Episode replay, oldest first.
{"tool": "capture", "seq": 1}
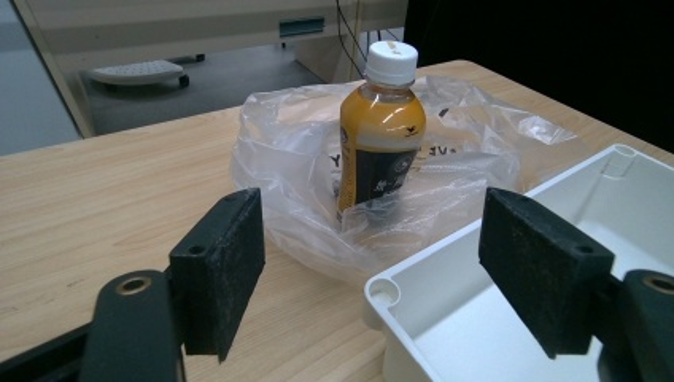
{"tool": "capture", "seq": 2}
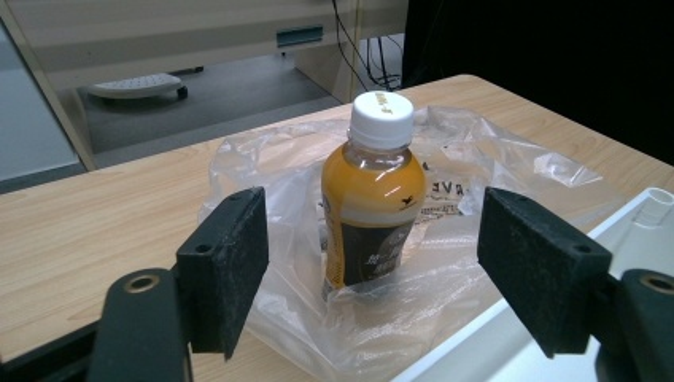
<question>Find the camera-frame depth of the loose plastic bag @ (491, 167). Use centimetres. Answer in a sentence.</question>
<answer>The distance between the lens and the loose plastic bag @ (491, 167) is 33.3 cm.</answer>
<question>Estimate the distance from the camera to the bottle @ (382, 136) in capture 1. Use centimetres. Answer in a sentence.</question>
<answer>The z-distance from the camera to the bottle @ (382, 136) in capture 1 is 21.3 cm.</answer>
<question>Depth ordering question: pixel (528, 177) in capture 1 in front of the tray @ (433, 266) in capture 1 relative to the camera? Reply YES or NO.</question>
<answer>NO.</answer>
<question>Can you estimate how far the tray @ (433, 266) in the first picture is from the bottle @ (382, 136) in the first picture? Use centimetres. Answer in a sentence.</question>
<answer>Between the bottle @ (382, 136) in the first picture and the tray @ (433, 266) in the first picture, the distance is 8.5 cm.</answer>
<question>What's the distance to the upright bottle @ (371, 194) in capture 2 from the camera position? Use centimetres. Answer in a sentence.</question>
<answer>The depth of the upright bottle @ (371, 194) in capture 2 is 17.1 cm.</answer>
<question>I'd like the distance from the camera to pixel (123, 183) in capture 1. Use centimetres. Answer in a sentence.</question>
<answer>The distance between the lens and pixel (123, 183) in capture 1 is 34.2 cm.</answer>
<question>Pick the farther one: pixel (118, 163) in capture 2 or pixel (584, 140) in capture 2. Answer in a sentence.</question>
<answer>Between pixel (118, 163) in capture 2 and pixel (584, 140) in capture 2, the one lying at greater depth is pixel (118, 163) in capture 2.</answer>
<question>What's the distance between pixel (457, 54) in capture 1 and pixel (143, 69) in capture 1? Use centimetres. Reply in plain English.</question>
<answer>Straight-line distance, pixel (457, 54) in capture 1 to pixel (143, 69) in capture 1: 148.8 cm.</answer>
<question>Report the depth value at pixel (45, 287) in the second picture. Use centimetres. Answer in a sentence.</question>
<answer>Pixel (45, 287) in the second picture sits 26.6 cm from the camera.</answer>
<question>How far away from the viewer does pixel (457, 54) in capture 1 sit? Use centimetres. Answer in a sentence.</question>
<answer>The estimated depth of pixel (457, 54) in capture 1 from the camera is 156.6 cm.</answer>
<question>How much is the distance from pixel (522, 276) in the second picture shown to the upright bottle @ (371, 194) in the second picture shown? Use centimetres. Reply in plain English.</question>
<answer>Straight-line distance, pixel (522, 276) in the second picture shown to the upright bottle @ (371, 194) in the second picture shown: 9.4 cm.</answer>
